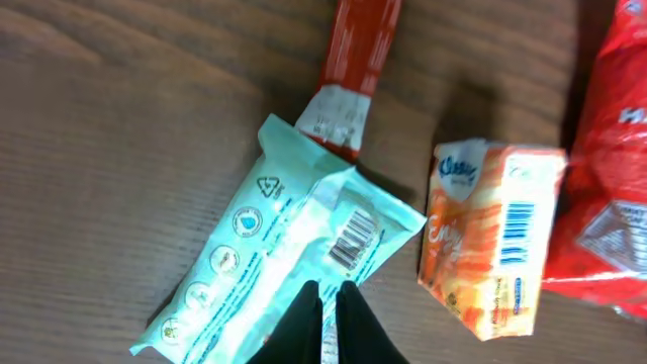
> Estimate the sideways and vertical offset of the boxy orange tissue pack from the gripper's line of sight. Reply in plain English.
In the plane perpendicular to the gripper's axis, the tool must move to align with the boxy orange tissue pack by 2.5 inches right and 0.1 inches up.
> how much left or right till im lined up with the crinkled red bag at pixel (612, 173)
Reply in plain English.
The lateral shift required before the jaws line up with the crinkled red bag is 4.9 inches right.
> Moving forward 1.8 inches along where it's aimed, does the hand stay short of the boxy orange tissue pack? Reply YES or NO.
NO.
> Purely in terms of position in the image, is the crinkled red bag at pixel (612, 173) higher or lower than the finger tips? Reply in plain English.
In the image, the crinkled red bag at pixel (612, 173) appears higher than the finger tips.
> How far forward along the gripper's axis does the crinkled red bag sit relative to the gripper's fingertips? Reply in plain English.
The axial distance from the jaws to the crinkled red bag is 2.2 inches.
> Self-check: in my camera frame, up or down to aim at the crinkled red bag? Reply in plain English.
In the camera picture, the vertical way to aim at the crinkled red bag is up.
